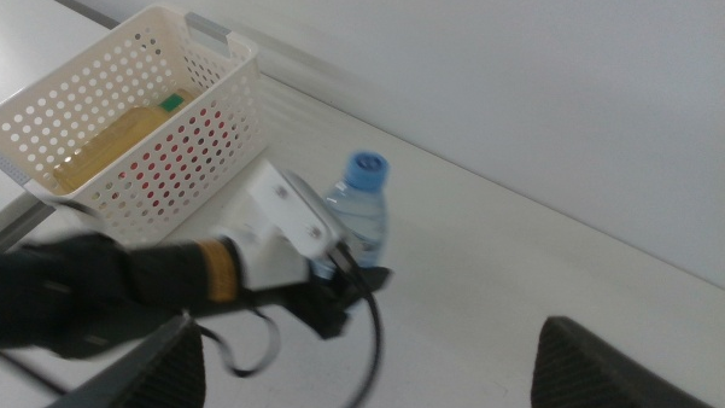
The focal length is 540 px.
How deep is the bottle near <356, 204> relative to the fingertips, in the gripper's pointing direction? 28.9 cm
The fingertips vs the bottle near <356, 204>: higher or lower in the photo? lower
